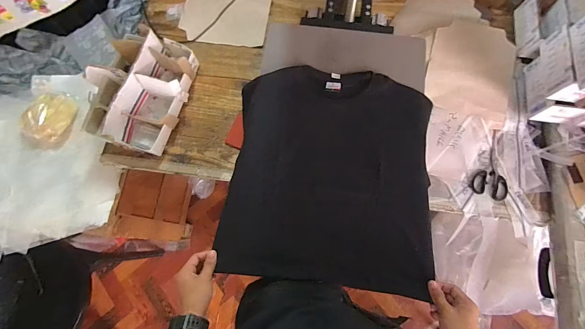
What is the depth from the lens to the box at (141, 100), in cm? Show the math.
Edge pixels: (153, 31), (106, 140)
Actual span across the view ≈ 31.2 cm
Span in pixels = √((153 - 106)² + (140 - 31)²) = 119 px
Focal length ≈ 290 px
Distance from the camera = focal length · actual span / span in pixels = 290 · 31.2 / 119 = 76.0 cm
